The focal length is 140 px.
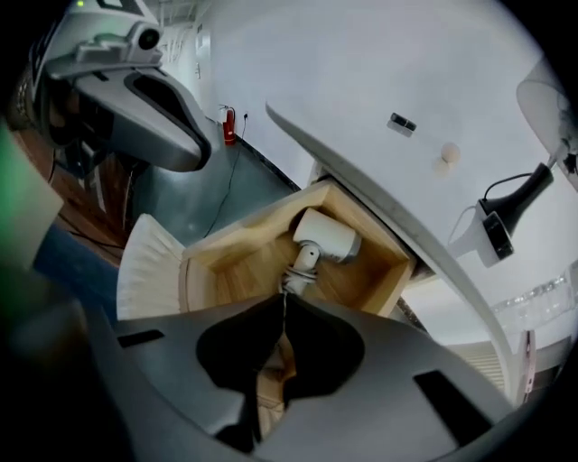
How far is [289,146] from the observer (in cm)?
100.9

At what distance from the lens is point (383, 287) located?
190 mm

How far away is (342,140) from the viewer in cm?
7.1

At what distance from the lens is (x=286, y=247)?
281 millimetres

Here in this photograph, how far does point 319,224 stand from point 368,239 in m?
0.105

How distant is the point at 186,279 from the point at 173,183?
5.390 ft

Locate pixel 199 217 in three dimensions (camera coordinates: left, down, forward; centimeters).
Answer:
(76.6, -8.4, 105.8)

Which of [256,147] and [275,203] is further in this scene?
[256,147]

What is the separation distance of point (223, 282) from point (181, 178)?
5.335 feet

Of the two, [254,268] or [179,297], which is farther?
[254,268]

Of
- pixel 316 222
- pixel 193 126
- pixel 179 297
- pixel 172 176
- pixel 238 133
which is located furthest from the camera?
pixel 238 133

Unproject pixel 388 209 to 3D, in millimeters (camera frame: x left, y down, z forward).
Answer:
(-42, -7, 48)

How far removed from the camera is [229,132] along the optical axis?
5.184 ft

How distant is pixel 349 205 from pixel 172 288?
302 millimetres

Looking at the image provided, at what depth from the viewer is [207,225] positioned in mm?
1032

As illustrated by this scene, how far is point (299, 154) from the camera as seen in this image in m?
0.980

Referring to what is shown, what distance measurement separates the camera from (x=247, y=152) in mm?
1609
